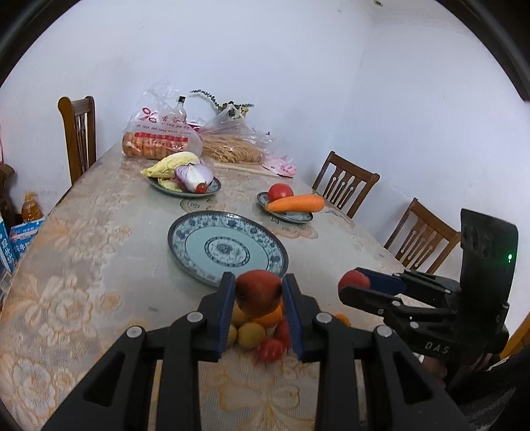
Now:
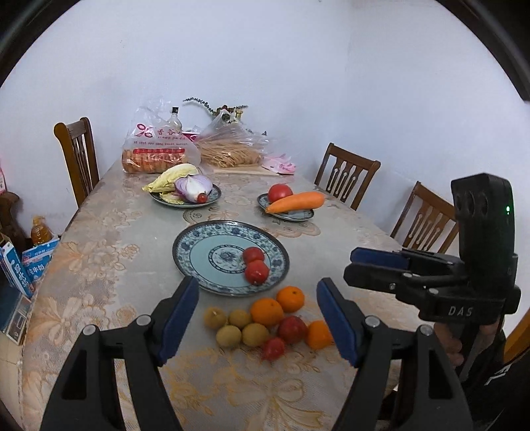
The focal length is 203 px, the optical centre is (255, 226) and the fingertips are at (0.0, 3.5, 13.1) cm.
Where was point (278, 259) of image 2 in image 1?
[275, 255]
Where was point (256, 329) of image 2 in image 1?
[253, 328]
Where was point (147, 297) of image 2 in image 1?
[136, 284]
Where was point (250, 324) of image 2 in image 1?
[247, 322]
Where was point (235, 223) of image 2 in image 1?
[234, 216]
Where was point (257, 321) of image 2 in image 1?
[254, 320]
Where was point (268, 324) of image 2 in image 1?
[266, 324]
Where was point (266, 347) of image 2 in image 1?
[263, 349]
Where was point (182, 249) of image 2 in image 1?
[177, 237]
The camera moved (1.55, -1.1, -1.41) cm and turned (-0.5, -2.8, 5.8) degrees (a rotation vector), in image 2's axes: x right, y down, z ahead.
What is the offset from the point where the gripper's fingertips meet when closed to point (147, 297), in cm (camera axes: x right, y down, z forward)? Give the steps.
Match in image 1: (136, 284)
Lens distortion: too large to triangulate
Depth ≈ 21.1 cm
Right of the camera ≈ -13.2 cm
Down from the camera ≈ 8.7 cm
Offset = (right, down, depth) − fingertips = (-13.2, 8.7, 21.1) − (0.0, 3.5, 13.1) = (-13.2, 5.2, 8.0) cm
Between the fingers? no
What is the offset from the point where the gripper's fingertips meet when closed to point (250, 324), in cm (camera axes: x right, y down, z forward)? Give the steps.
Match in image 1: (247, 322)
Lens distortion: small
With the camera's turn undone = (247, 322) rotated by (0.5, 2.8, -5.8) degrees = (267, 320)
Disparity in x = 267 − 250 = 17 px
Pixels from centre = 267 − 255 = 12 px
Depth = (focal length × move right − pixels from centre × move ahead) ÷ disparity = (203 × 1.55 − 12 × (-1.41)) ÷ 17 = (314.65 − (-16.92)) ÷ 17 = 331.57 ÷ 17 = 19.5 cm
Right of the camera ≈ -0.6 cm
Down from the camera ≈ 10.2 cm
Offset = (right, down, depth) − fingertips = (-0.6, 10.2, 19.5) − (0.0, 3.5, 13.1) = (-0.6, 6.7, 6.4) cm
Between the fingers? no
